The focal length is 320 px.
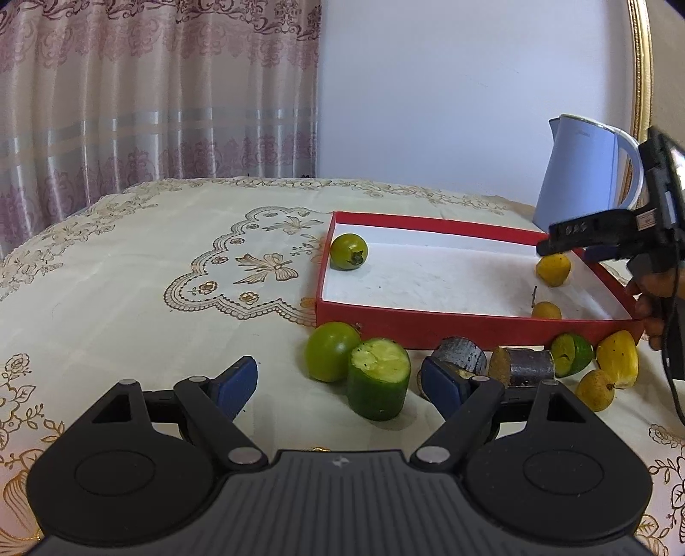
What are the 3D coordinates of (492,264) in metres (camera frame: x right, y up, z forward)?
(0.174, 0.023, 0.335)

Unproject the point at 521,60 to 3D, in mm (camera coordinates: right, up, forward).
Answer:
(643, 796, 790)

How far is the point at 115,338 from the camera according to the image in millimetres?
194

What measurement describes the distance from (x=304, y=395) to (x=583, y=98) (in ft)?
4.075

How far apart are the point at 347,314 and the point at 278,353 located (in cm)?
5.2

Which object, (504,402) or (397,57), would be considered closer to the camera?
(504,402)

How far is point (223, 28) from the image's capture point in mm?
715

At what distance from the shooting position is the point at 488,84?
91.8 centimetres

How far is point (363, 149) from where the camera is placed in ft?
4.090

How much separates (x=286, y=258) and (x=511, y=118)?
1118 millimetres

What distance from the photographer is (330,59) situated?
110.3cm

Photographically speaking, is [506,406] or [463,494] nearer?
[463,494]

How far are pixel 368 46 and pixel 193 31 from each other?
2.248ft

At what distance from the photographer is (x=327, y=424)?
156 mm

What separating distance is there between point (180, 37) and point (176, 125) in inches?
12.13

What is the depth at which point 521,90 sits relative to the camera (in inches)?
33.94

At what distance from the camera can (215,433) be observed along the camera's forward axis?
0.219ft

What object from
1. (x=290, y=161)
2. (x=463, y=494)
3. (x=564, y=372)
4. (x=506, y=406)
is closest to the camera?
(x=463, y=494)

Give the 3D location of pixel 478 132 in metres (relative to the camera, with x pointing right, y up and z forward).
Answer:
(0.528, 0.581, 1.038)

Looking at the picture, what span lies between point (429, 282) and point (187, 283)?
223 millimetres

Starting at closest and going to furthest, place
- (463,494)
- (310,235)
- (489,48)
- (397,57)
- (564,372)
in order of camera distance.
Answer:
(463,494) → (564,372) → (310,235) → (489,48) → (397,57)

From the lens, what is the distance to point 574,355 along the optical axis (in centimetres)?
17.5

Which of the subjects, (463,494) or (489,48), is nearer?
(463,494)
